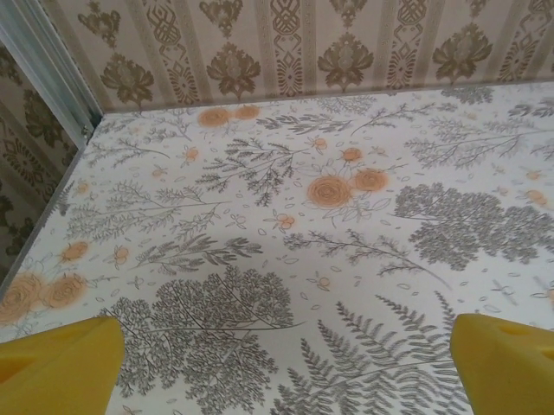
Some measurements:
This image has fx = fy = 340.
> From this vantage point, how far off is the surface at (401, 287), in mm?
Estimated at 252 millimeters.
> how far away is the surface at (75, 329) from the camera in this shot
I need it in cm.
8.2 centimeters, roughly.
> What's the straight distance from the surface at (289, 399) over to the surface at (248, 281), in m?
Just about 0.089 meters.
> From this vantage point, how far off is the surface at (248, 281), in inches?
It's roughly 10.5 inches from the lens.
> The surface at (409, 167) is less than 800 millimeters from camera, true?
Yes
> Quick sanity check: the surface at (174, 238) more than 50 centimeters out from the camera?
No
